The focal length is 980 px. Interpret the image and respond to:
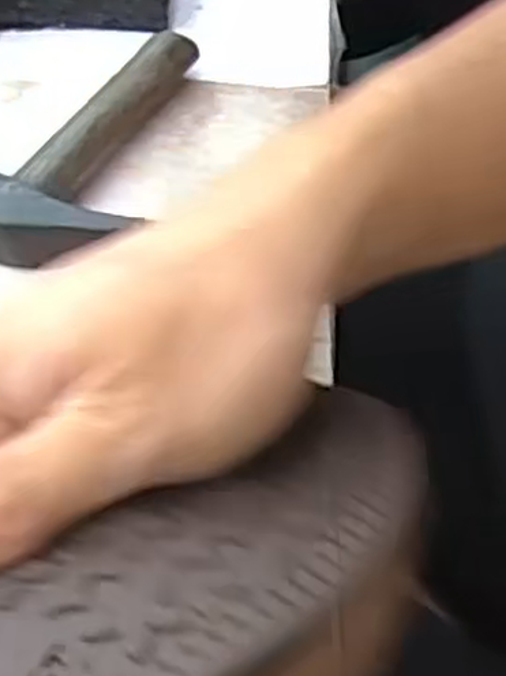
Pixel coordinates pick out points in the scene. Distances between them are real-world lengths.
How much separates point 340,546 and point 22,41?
0.325 meters

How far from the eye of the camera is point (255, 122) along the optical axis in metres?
0.414

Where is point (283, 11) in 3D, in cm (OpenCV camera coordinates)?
(2.1, -22.0, 64.8)

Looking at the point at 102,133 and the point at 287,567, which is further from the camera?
the point at 102,133

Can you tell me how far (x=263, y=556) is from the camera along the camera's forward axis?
0.727 ft

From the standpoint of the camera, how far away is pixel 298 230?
0.791 ft

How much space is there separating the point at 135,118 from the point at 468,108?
171mm

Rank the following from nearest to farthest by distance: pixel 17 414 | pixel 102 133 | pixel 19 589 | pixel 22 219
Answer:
pixel 19 589 < pixel 17 414 < pixel 22 219 < pixel 102 133

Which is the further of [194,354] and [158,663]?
[194,354]

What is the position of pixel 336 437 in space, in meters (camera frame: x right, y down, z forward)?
(0.021, 0.026, 0.263)

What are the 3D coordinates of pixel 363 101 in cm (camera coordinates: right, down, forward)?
(2.9, -6.3, 25.9)

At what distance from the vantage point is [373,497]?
24.0 centimetres

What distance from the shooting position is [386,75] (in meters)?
0.268

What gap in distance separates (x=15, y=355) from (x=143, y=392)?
3.3 centimetres

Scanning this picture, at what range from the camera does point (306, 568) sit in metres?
0.220

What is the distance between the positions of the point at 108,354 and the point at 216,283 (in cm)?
3.0

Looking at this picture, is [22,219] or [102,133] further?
[102,133]

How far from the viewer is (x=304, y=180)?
244 mm

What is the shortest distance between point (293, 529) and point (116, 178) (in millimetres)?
204

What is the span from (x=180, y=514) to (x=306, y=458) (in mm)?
38

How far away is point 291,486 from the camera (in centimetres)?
24.1

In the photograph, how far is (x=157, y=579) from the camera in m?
0.213

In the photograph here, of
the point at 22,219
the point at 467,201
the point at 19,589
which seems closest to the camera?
the point at 19,589
